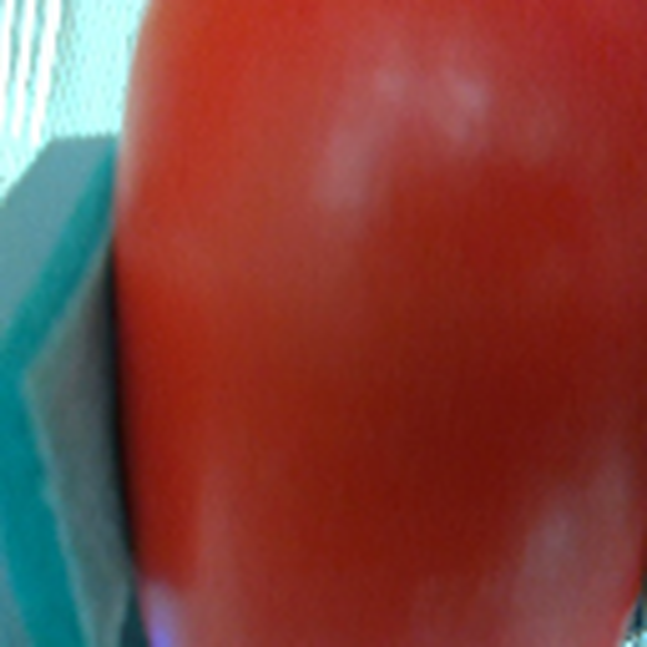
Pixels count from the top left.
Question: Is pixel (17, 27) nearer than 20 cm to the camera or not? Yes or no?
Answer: yes

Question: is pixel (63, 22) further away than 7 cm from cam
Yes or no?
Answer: yes

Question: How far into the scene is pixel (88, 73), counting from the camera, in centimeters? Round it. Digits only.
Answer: 15

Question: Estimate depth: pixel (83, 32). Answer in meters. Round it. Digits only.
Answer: 0.15

